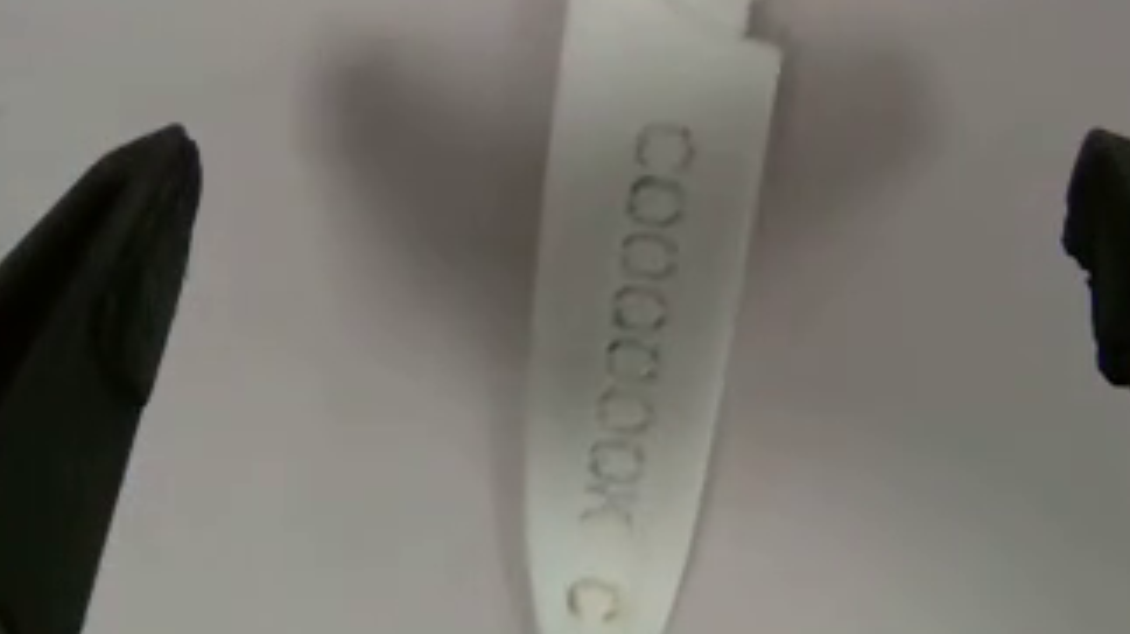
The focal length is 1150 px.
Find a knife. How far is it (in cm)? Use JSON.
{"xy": [662, 103], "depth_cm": 14.8}
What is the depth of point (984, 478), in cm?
16.8
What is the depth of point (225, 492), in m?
0.175
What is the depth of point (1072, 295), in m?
0.160
